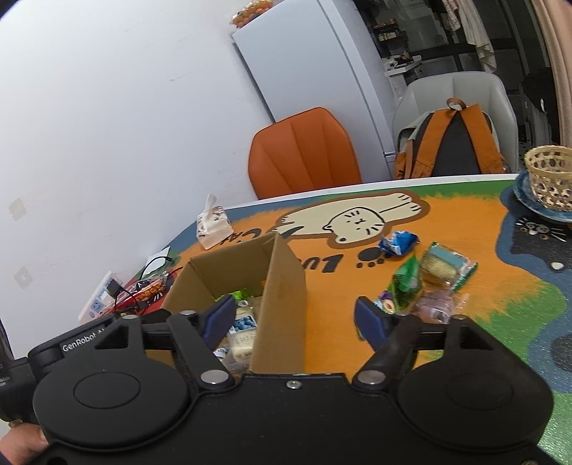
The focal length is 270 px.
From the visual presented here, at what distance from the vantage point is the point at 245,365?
0.813ft

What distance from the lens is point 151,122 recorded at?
80.7cm

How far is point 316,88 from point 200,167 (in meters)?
0.604

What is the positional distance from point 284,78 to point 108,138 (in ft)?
2.611

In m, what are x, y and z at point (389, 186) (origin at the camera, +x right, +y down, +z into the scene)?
(0.201, -0.102, 0.527)

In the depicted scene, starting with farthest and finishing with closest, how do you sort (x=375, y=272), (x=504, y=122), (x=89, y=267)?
(x=89, y=267) > (x=504, y=122) > (x=375, y=272)

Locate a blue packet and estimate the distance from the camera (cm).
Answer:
(398, 243), 33.8 cm

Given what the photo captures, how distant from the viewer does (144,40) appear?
2.369ft

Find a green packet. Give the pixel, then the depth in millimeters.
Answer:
(405, 279), 264 millimeters

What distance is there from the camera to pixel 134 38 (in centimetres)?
68.6

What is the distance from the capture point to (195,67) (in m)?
0.925

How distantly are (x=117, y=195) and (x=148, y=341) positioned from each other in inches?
33.59

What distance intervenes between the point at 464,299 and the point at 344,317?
145 millimetres

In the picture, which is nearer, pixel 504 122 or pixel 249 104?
pixel 504 122

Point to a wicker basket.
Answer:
(548,175)

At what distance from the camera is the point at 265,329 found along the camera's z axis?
8.63 inches

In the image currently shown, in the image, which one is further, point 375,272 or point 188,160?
point 188,160

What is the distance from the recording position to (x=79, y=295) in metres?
0.617

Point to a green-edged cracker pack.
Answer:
(447,266)

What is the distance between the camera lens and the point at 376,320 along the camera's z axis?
100mm

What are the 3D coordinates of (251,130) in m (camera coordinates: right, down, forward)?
(-0.196, -0.496, 1.176)

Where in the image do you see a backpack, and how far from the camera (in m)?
[454,143], 0.628 m
